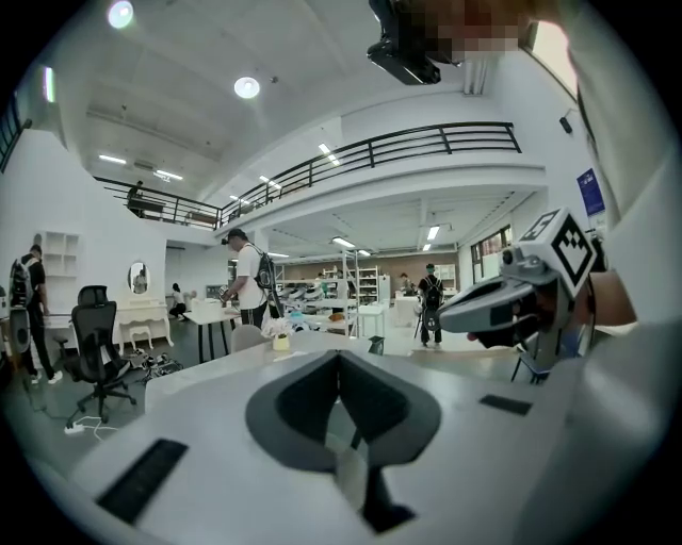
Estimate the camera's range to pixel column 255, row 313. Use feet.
about 5.4 ft
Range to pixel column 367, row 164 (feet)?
about 8.3 ft
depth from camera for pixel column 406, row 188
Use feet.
about 7.0 ft
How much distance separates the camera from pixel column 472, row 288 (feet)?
about 0.6 ft
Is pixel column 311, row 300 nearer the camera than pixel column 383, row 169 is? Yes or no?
no
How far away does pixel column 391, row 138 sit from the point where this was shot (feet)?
about 7.8 ft
